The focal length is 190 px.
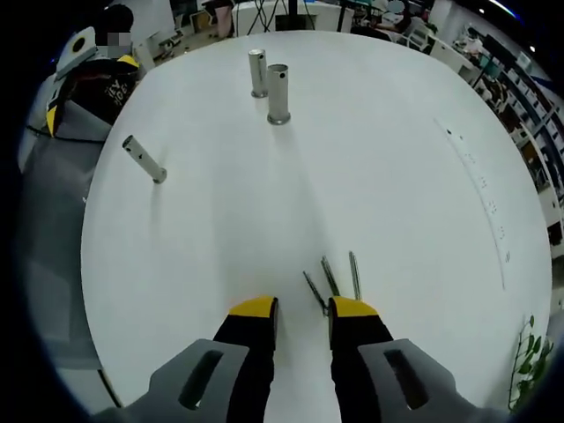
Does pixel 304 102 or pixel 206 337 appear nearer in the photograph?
pixel 206 337

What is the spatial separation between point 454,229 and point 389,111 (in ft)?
0.561

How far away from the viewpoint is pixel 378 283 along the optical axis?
129 millimetres

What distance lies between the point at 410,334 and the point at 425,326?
0.018m

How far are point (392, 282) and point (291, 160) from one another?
0.137 meters

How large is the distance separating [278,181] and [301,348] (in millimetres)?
136

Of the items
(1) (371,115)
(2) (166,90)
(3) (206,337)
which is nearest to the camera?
(3) (206,337)

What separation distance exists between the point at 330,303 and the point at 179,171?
0.179 m

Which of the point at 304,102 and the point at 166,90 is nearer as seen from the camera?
the point at 304,102

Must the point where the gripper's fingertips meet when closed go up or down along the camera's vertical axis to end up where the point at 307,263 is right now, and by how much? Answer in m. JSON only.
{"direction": "up", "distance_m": 0.027}

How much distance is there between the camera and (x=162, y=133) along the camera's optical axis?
184mm

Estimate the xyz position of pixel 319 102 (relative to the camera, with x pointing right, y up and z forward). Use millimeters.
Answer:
(32, 139, 198)

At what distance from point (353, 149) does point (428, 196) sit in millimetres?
94

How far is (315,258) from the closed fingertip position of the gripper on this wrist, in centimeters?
3.5

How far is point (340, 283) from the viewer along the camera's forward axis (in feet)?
0.426

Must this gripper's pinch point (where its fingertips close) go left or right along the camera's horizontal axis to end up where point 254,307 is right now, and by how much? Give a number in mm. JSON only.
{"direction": "left", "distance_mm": 26}

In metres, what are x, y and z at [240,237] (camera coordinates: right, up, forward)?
(-0.041, -0.017, 0.141)

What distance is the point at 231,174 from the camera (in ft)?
0.525

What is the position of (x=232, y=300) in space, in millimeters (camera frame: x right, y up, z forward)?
(-45, -63, 124)

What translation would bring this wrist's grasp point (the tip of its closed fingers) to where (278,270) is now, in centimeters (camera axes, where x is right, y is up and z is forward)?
(-1.5, 2.2, 0.7)

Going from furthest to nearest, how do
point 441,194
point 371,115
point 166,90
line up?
point 166,90
point 371,115
point 441,194

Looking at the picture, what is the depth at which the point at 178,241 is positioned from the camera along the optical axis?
0.452ft

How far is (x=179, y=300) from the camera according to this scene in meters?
0.121

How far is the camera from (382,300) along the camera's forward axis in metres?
0.125

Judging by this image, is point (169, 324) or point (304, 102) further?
point (304, 102)

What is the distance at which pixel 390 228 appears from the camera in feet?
0.475

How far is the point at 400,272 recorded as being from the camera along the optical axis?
13.2cm
